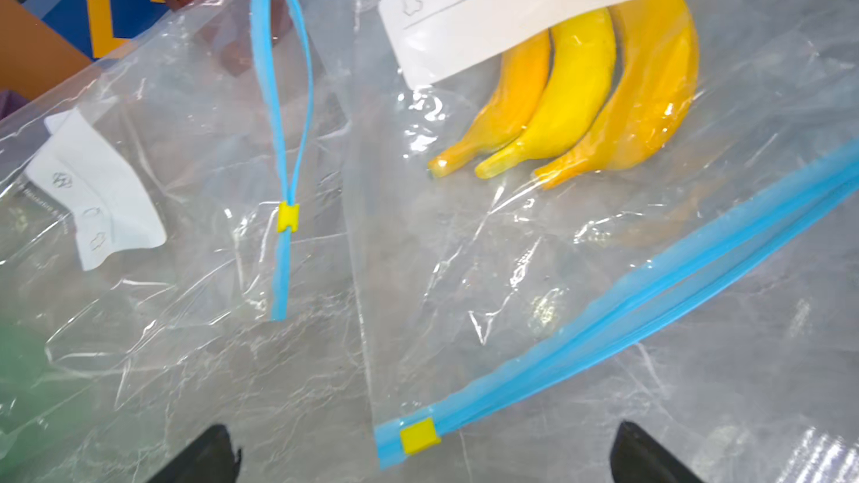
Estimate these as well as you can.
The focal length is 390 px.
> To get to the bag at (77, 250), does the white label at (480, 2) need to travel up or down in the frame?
down
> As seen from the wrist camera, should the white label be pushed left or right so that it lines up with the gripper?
left
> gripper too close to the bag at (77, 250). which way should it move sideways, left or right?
right
